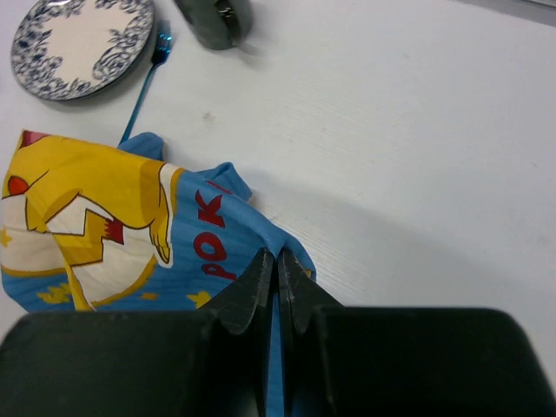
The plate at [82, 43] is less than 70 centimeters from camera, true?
yes
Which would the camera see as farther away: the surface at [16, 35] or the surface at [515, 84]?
surface at [16, 35]
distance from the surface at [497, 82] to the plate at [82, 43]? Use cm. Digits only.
53
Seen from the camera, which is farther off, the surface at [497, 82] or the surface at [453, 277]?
surface at [497, 82]
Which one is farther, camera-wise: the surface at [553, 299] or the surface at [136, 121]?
surface at [136, 121]
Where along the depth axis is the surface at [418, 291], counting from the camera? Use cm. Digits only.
31
